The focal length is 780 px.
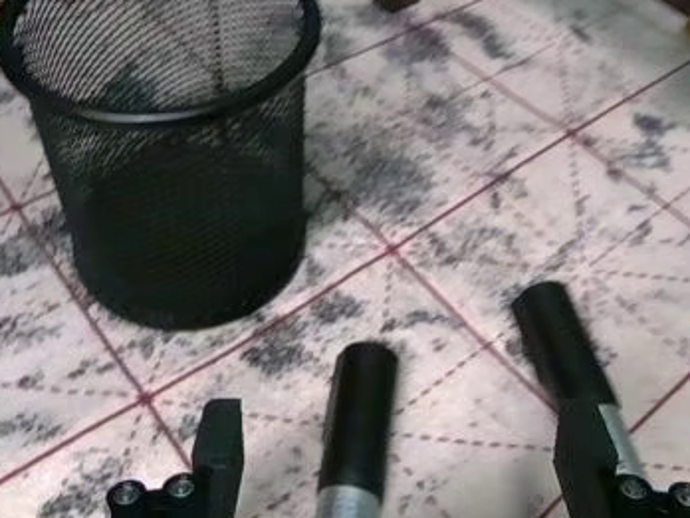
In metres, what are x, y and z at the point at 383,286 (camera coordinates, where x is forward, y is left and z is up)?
(0.280, -0.014, -0.009)

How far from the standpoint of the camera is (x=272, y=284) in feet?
0.889

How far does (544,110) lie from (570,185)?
4.5cm

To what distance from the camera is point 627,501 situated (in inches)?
5.41

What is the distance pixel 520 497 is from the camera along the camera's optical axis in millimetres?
236

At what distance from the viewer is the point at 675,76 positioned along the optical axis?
1.181 ft

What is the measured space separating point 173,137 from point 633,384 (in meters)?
0.168

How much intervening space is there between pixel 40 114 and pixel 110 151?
0.071 ft

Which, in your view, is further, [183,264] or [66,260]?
[66,260]

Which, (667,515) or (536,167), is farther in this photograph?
(536,167)

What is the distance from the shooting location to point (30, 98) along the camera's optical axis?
19.5 centimetres

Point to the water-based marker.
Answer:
(359, 445)

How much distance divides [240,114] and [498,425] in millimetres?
127

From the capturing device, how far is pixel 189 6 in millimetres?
259

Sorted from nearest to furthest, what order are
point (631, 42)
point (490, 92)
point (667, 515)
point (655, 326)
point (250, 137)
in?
1. point (667, 515)
2. point (250, 137)
3. point (655, 326)
4. point (490, 92)
5. point (631, 42)

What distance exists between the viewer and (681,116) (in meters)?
0.343

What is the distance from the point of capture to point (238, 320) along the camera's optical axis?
26.9 cm

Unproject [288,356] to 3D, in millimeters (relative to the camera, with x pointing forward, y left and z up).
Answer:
(262, 18, -31)
